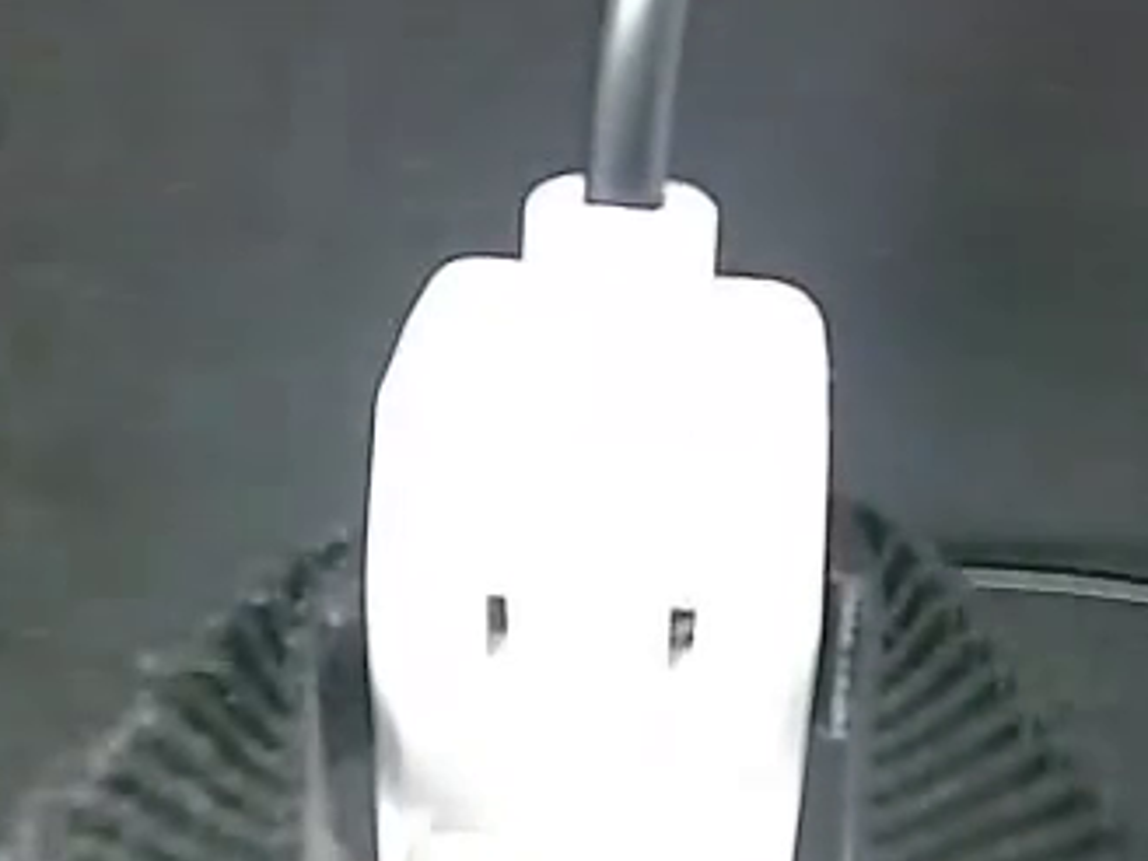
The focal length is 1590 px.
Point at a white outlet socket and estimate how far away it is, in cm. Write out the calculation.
Pixel: (596, 589)
Opposite edges: (370, 691), (810, 701)
Size in pixels = √((810 − 370)² + (701 − 691)²) = 440 px
Real size ≈ 3.3 cm
Depth = focal length × real size ÷ size in pixels = 1590 × 3.3 ÷ 440 = 11.9 cm
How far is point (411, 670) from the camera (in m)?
0.117
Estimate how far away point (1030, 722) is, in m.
0.102
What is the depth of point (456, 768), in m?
0.118
